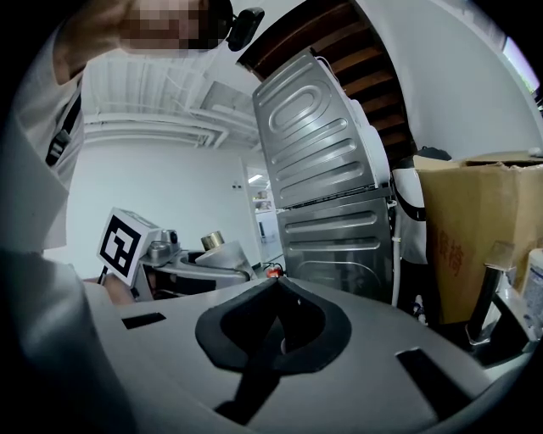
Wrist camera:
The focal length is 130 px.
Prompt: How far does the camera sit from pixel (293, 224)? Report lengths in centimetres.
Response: 59.8 centimetres

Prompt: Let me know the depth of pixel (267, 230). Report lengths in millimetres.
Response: 4518 millimetres

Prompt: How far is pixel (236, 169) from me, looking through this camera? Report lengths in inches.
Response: 85.0 inches

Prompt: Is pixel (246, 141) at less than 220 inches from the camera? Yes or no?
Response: yes

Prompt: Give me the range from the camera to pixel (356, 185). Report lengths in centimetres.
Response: 39.7 centimetres

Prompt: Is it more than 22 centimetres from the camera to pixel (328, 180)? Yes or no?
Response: yes

